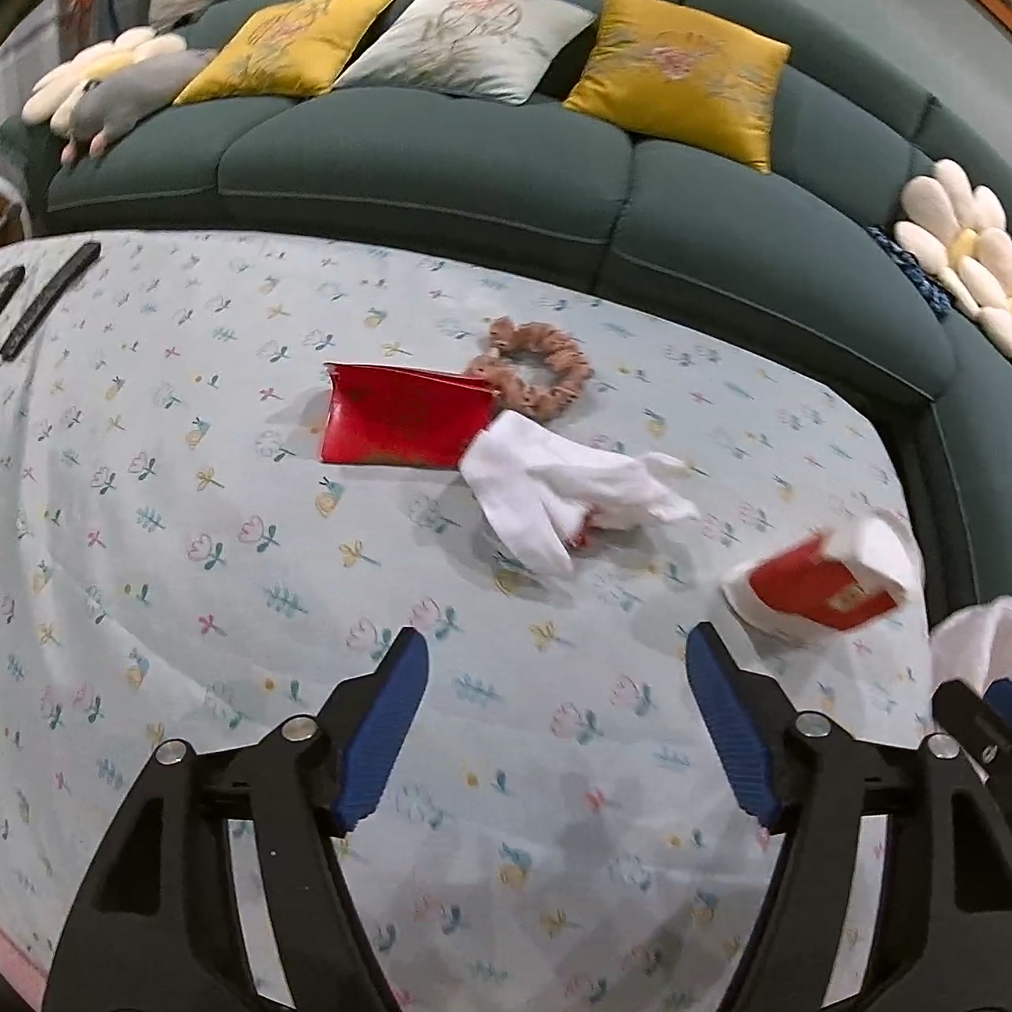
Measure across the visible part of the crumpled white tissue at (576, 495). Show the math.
Physical size ≈ 6.4 cm
Edges: (554, 576), (590, 447)
Size in the image = √((590 − 554)² + (576 − 447)²) = 134 px
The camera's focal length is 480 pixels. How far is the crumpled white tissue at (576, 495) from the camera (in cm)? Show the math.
Distance from the camera = focal length × physical size / size in the image = 480 × 6.4 / 134 = 22.9 cm
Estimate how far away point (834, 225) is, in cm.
71.1
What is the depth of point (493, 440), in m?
0.208
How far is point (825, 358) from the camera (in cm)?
70.3
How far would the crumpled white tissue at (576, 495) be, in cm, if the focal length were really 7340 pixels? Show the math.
Distance from the camera = focal length × physical size / size in the image = 7340 × 6.4 / 134 = 350.6 cm
